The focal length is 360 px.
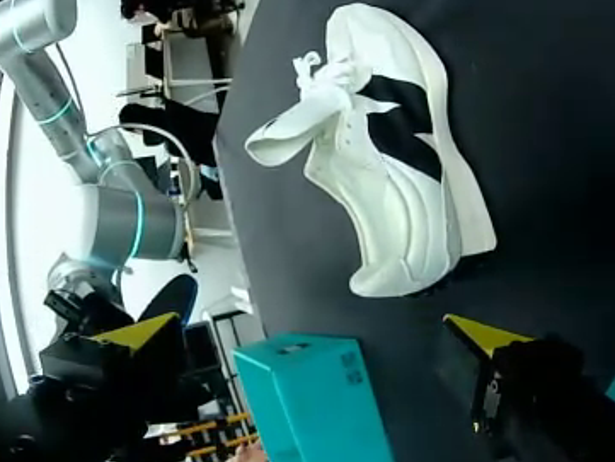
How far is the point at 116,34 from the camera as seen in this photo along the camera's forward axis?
310.7 cm

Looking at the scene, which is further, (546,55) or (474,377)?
(546,55)

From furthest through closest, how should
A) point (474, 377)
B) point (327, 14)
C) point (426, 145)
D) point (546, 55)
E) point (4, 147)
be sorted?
point (4, 147) → point (327, 14) → point (426, 145) → point (546, 55) → point (474, 377)

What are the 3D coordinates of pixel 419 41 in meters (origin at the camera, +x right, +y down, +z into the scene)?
(0.102, -0.168, 0.280)

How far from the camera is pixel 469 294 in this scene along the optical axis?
0.314 meters

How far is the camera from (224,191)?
1164 millimetres

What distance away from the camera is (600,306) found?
0.191 metres

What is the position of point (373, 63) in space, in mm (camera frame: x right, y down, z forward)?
(58, -144, 286)

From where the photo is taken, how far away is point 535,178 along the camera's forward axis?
22.7 centimetres

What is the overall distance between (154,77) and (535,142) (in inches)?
138.31

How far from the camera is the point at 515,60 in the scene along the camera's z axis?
215 mm

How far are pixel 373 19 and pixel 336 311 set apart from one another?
43.5 cm

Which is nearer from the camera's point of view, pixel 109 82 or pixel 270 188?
pixel 270 188

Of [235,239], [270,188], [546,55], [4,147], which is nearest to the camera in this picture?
[546,55]

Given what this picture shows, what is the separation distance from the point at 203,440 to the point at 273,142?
2762 mm

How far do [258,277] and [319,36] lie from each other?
67.7 centimetres

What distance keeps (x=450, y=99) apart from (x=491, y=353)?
0.880 feet

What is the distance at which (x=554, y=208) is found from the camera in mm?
218

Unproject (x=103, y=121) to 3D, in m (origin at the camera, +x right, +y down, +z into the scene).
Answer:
(-1.979, -0.990, 2.947)

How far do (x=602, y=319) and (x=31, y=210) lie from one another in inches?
145.74

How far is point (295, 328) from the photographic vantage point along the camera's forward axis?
2.550ft

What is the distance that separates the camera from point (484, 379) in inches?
2.86

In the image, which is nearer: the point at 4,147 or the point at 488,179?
the point at 488,179
